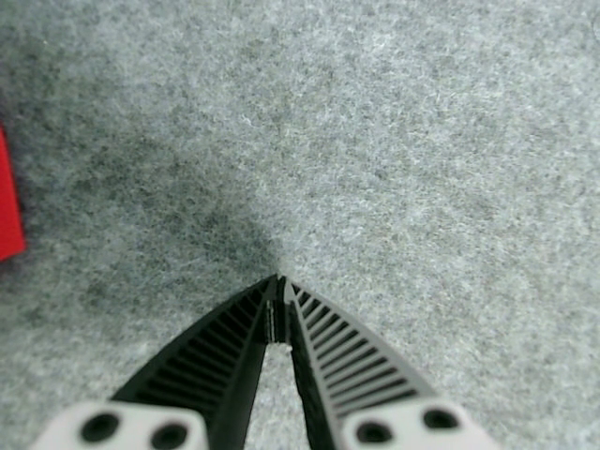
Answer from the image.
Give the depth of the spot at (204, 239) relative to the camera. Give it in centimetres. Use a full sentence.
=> The range from the camera to the spot at (204, 239) is 13.7 centimetres.
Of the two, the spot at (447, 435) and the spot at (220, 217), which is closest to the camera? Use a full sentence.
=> Between the spot at (447, 435) and the spot at (220, 217), the one that comes first in depth is the spot at (447, 435).
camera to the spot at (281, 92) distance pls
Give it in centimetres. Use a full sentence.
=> Looking through the camera, the spot at (281, 92) is about 14.1 centimetres away.
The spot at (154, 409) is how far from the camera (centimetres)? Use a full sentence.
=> The camera is separated from the spot at (154, 409) by 7.3 centimetres.
